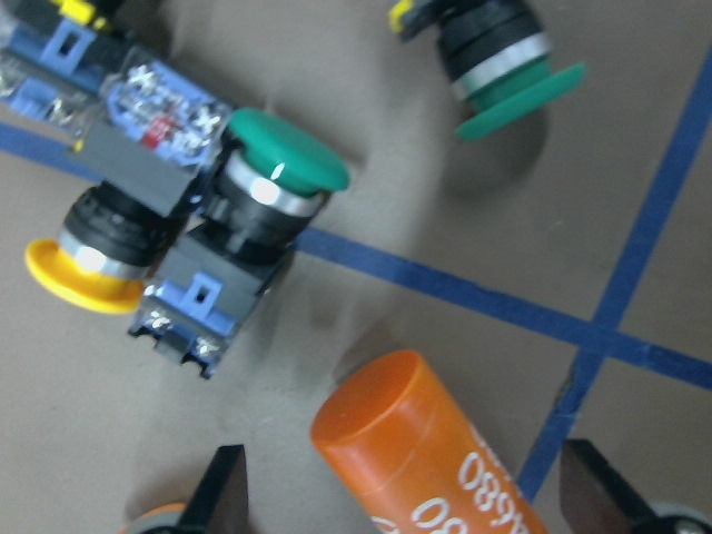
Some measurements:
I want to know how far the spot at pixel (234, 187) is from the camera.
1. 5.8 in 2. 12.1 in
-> 1. 5.8 in
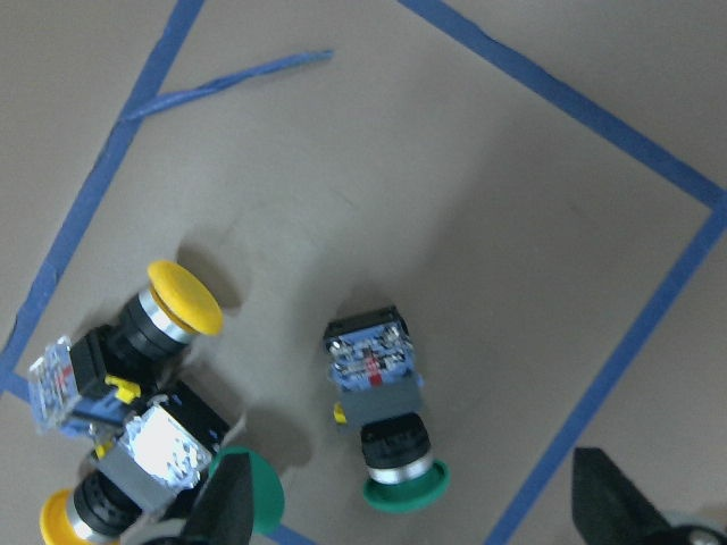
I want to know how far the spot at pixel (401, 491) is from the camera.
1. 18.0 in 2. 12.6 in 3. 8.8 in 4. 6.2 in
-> 3. 8.8 in
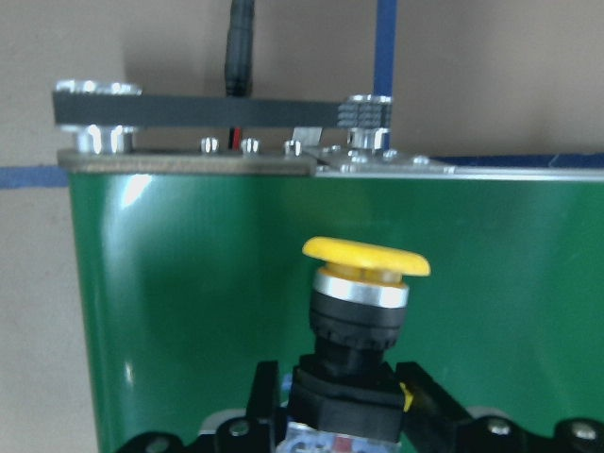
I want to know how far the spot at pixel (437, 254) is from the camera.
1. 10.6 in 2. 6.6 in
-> 2. 6.6 in
